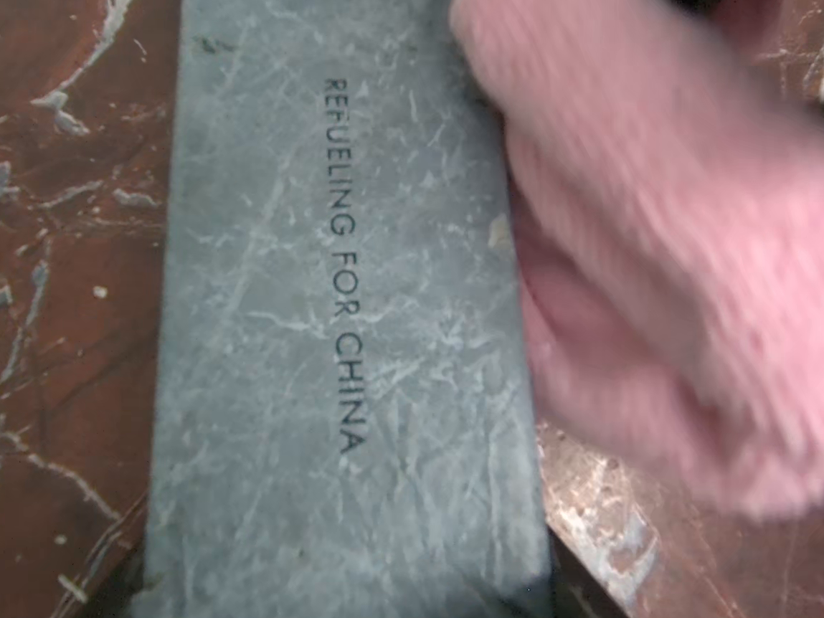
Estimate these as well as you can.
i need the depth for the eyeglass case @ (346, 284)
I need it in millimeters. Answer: 87 mm
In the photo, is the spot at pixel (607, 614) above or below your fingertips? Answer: below
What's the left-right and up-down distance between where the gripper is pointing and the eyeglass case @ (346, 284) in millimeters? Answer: 0 mm to the left; 46 mm up
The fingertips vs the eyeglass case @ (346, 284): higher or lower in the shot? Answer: lower
